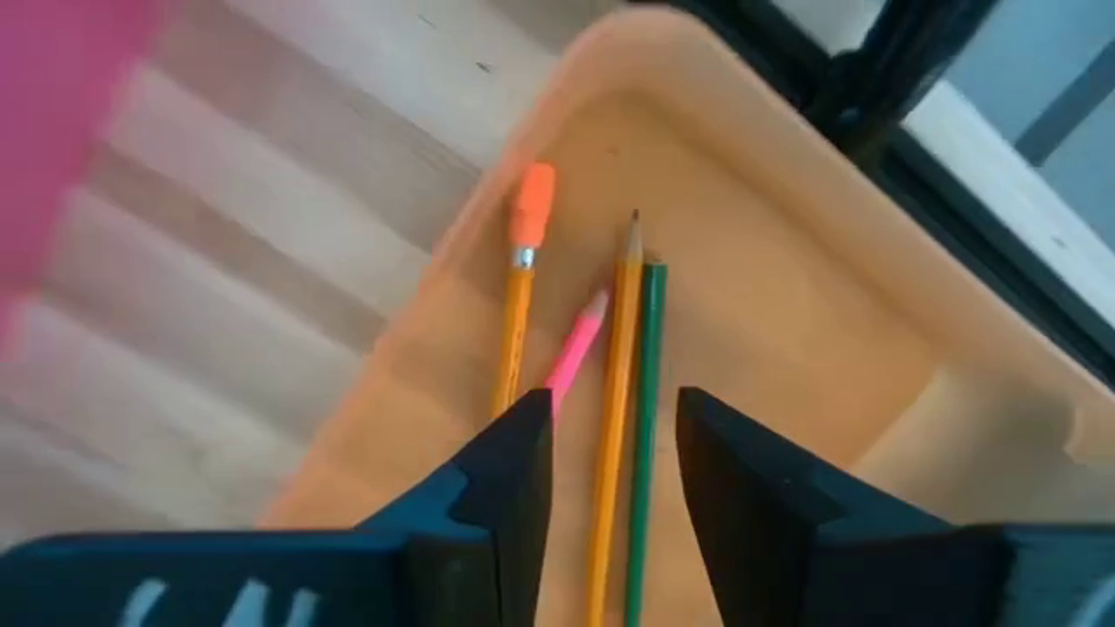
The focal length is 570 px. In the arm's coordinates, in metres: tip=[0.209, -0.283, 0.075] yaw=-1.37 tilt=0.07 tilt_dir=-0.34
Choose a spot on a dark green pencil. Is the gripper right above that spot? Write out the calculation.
Dark green pencil: at (652, 307)
Spot straight below the gripper: (591, 297)
Gap right in the picture ≈ 0.020 m
Gap up in the picture ≈ -0.003 m
Picture right, in the arm's axes = (cos(yaw), sin(yaw)) = (cos(-1.37), sin(-1.37)) = (0.199, -0.980)
Picture up, in the arm's axes = (-sin(yaw), cos(yaw)) = (0.980, 0.199)
Move = gap right × picture right + gap up × picture up = 0.020 × (0.199, -0.980) + (-0.003) × (0.980, 0.199) = (0.001, -0.020) m
New position = tip + move = (0.209, -0.283) + (0.001, -0.020) = (0.210, -0.303) m
Length of the move = √(0.001² + (-0.020)²) = 0.02002 m
Lined up (within 0.02 m)? 0.02002 ≥ 0.02, so no
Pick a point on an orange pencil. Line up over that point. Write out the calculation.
Orange pencil: at (629, 270)
Spot straight below the gripper: (591, 297)
Gap right in the picture ≈ 0.012 m
Gap up in the picture ≈ 0.010 m
Picture right, in the arm's axes = (cos(yaw), sin(yaw)) = (cos(-1.37), sin(-1.37)) = (0.199, -0.980)
Picture up, in the arm's axes = (-sin(yaw), cos(yaw)) = (0.980, 0.199)
Move = gap right × picture right + gap up × picture up = 0.012 × (0.199, -0.980) + 0.010 × (0.980, 0.199) = (0.012, -0.010) m
New position = tip + move = (0.209, -0.283) + (0.012, -0.010) = (0.221, -0.293) m
Length of the move = √(0.012² + (-0.010)²) = 0.016 m
Lined up before the move (within 0.02 m)? 0.016 < 0.02, so yes
